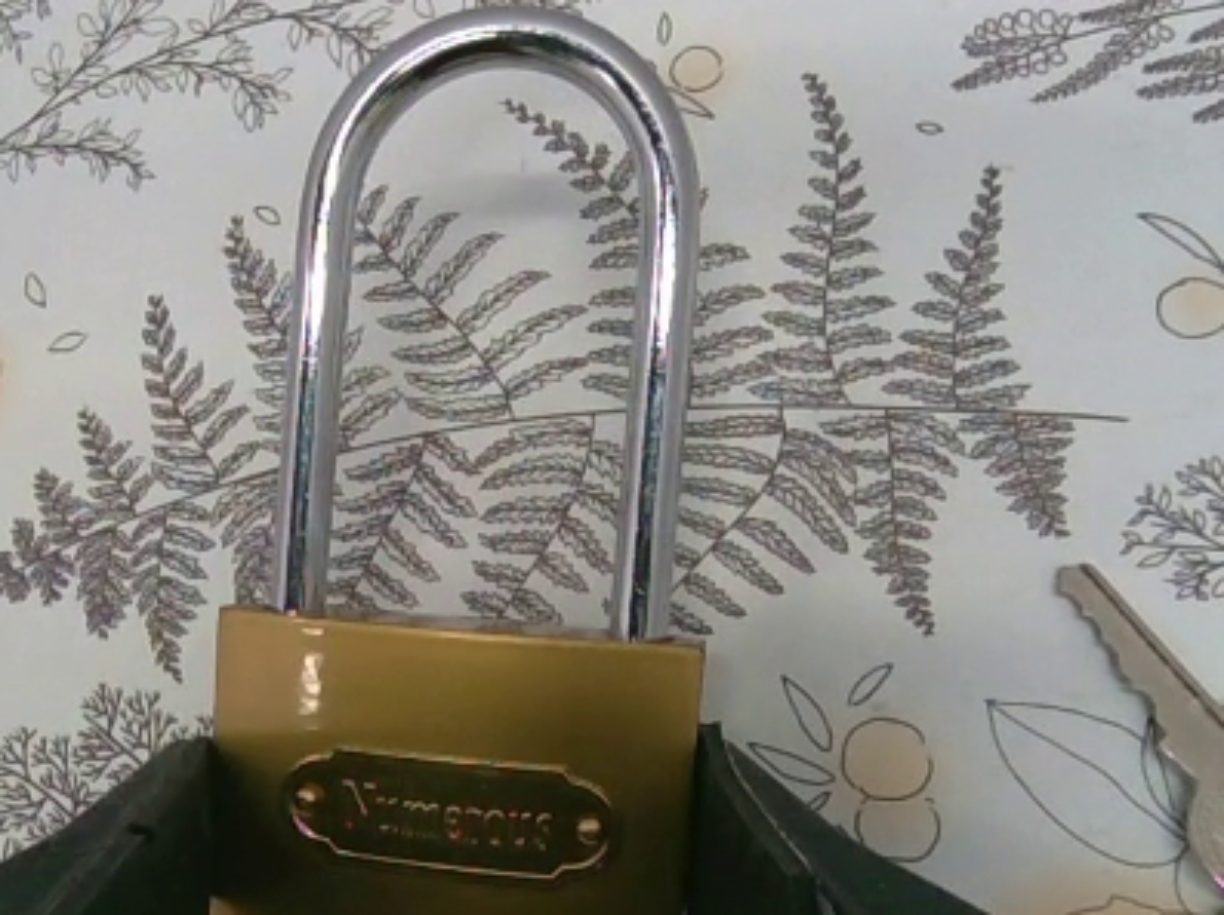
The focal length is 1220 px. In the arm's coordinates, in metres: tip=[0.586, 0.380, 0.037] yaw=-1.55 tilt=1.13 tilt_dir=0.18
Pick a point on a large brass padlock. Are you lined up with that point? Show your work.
Large brass padlock: at (454, 796)
Spot straight below the gripper: (455, 772)
Error right in the image ≈ 0.004 m
Error up in the image ≈ -0.004 m
Image right, in the arm's axes = (cos(yaw), sin(yaw)) = (cos(-1.55), sin(-1.55)) = (0.021, -1.000)
Image up, in the arm's axes = (-sin(yaw), cos(yaw)) = (1.000, 0.021)
Move = error right × image right + error up × image up = 0.004 × (0.021, -1.000) + (-0.004) × (1.000, 0.021) = (-0.004, -0.004) m
Goal = tip + move = (0.586, 0.380) + (-0.004, -0.004) = (0.582, 0.376) m
Length of the move = √((-0.004)² + (-0.004)²) = 0.006 m
Lined up (within 0.02 m)? 0.006 < 0.02, so yes
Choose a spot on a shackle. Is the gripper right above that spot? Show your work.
Shackle: at (470, 41)
Spot straight below the gripper: (455, 772)
Error right in the image ≈ 0.009 m
Error up in the image ≈ 0.086 m
Image right, in the arm's axes = (cos(yaw), sin(yaw)) = (cos(-1.55), sin(-1.55)) = (0.021, -1.000)
Image up, in the arm's axes = (-sin(yaw), cos(yaw)) = (1.000, 0.021)
Move = error right × image right + error up × image up = 0.009 × (0.021, -1.000) + 0.086 × (1.000, 0.021) = (0.086, -0.007) m
Goal = tip + move = (0.586, 0.380) + (0.086, -0.007) = (0.672, 0.373) m
Length of the move = √(0.086² + (-0.007)²) = 0.086 m
Lined up (within 0.02 m)? 0.086 ≥ 0.02, so no
